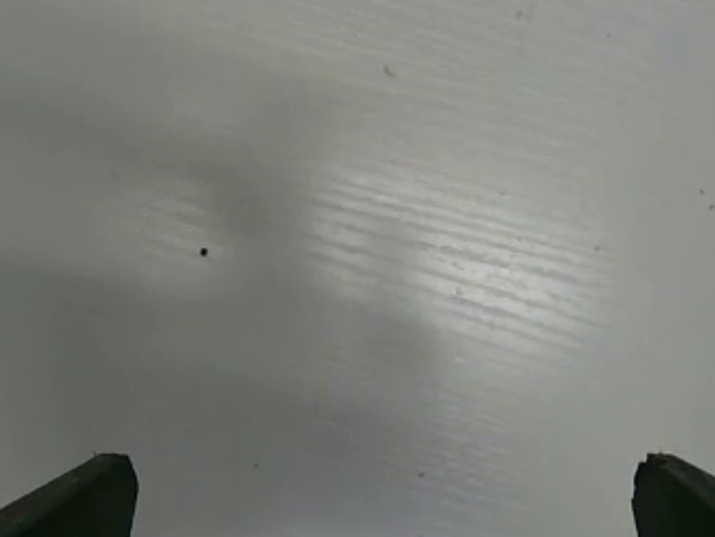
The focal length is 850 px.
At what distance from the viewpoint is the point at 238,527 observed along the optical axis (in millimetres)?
231

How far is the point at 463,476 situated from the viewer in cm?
23.8

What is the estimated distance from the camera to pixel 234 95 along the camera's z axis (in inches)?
8.77

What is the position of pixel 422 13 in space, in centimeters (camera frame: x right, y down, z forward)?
(1.7, -6.6, 22.7)

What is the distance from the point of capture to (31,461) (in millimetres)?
224

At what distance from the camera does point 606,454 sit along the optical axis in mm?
242

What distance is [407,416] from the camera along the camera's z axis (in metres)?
0.23

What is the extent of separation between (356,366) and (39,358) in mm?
83

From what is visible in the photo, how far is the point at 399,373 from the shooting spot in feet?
0.77

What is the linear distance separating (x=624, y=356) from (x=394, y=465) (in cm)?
7.4

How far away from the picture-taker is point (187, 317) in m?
0.23

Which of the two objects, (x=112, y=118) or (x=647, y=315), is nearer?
(x=112, y=118)

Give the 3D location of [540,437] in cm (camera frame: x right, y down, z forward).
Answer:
(5.3, 4.9, 23.9)

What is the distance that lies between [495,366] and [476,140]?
6.3 cm

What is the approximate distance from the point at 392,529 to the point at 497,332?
0.210ft

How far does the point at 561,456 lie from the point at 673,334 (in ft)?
0.16

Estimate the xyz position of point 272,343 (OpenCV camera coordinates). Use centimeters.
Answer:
(-2.3, 2.1, 22.9)

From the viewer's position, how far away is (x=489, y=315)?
0.23 metres

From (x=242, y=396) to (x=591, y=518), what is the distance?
0.360 feet
